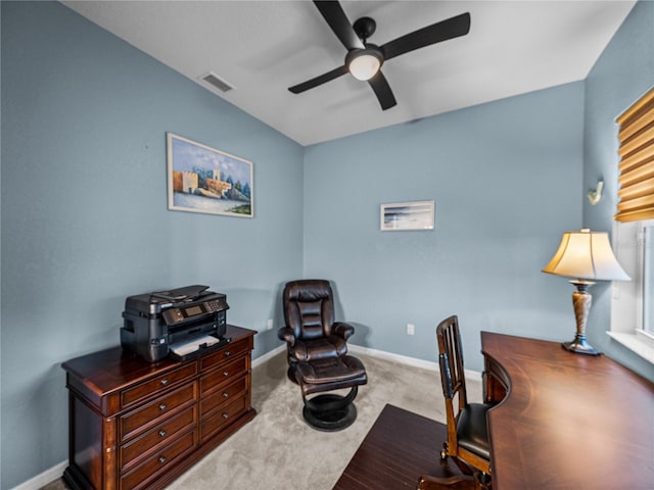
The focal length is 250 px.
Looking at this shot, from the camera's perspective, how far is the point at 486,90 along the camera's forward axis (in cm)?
245

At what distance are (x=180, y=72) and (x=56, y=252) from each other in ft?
5.64

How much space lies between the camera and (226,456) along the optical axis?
172 cm

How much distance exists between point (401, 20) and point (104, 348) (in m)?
3.00

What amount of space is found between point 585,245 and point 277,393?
264 centimetres

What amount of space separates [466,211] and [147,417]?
3.16m

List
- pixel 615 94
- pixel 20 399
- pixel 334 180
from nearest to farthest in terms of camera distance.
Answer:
1. pixel 20 399
2. pixel 615 94
3. pixel 334 180

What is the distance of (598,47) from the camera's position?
1897mm

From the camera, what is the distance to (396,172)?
3.14m

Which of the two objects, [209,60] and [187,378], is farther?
[209,60]

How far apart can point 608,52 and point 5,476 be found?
468 centimetres

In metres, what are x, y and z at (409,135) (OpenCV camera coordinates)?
(0.99, -1.33, 3.06)

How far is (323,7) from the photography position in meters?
1.30

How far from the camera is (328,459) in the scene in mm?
1713

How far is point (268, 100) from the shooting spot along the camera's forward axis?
263 centimetres

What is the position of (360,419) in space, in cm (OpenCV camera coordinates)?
(27, 144, 210)

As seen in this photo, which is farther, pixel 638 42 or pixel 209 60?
pixel 209 60

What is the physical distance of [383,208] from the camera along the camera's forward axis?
320 cm

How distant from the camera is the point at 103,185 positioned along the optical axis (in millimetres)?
1762

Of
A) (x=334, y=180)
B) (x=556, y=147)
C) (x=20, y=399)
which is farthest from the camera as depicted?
(x=334, y=180)

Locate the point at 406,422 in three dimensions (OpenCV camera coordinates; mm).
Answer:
(648, 1452, 2080)

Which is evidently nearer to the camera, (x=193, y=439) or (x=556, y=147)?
(x=193, y=439)

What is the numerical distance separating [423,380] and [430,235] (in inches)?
61.9
